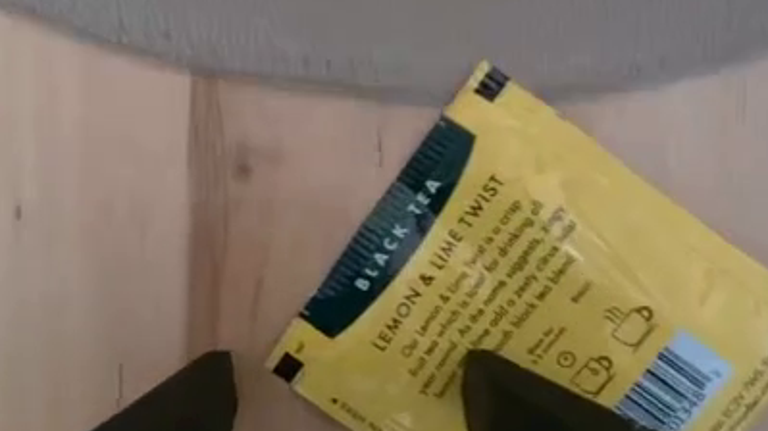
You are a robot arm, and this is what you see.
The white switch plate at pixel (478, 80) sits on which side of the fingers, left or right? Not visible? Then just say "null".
null
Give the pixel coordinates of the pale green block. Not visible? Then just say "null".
null
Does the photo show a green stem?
Nope.
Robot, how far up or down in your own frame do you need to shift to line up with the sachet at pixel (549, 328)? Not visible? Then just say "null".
About 1.1 centimetres up.
